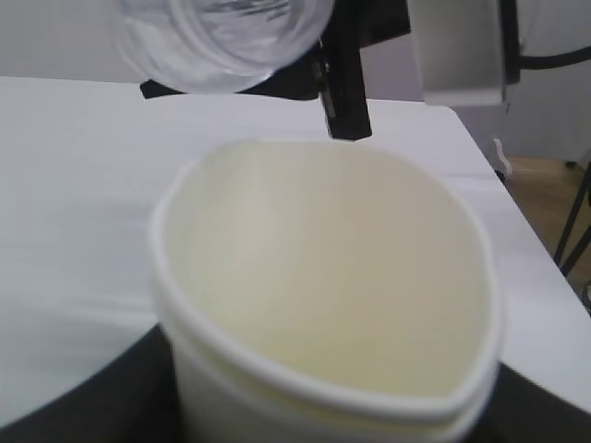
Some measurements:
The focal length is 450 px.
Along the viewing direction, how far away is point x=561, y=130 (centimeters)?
168.4 cm.
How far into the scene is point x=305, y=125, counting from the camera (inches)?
About 17.3 in.
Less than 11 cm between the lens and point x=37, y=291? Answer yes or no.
no
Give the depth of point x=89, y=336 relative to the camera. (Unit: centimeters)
The depth is 21.0 cm.
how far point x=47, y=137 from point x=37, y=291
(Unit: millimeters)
Looks like 202 mm.
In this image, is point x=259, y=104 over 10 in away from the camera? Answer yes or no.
yes
